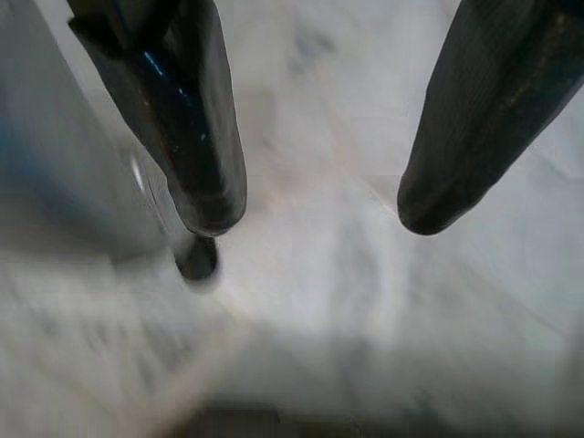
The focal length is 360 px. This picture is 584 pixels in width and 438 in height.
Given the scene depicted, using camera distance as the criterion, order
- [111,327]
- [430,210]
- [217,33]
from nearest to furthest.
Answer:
[217,33] < [430,210] < [111,327]

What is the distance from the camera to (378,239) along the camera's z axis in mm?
655

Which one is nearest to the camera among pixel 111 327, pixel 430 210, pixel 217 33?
pixel 217 33

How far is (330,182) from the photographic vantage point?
2.127ft

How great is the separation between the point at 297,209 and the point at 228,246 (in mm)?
137

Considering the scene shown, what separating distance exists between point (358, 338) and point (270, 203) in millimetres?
285

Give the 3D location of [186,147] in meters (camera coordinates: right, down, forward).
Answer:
(-0.018, -0.013, 0.062)

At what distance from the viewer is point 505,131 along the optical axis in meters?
0.062

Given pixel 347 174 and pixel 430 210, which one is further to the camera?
pixel 347 174

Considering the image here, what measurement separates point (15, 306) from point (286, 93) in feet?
1.869

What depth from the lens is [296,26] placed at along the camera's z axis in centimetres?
66.1

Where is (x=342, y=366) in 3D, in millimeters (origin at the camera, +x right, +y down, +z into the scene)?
(85, 250, 633)

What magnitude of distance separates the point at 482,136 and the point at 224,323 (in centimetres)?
59.6

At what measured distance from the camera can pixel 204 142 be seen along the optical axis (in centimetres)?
6.2

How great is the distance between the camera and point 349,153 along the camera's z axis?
25.85 inches

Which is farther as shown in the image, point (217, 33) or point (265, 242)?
point (265, 242)

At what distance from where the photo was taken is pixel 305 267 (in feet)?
2.077

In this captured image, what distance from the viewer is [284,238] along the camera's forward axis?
24.83 inches

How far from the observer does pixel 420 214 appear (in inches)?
3.69

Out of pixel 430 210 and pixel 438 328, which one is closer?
pixel 430 210

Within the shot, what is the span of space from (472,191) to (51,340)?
2.242 ft

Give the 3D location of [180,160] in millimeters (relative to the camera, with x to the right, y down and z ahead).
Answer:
(-20, -11, 64)

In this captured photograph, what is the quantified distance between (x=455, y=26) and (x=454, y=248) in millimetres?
666
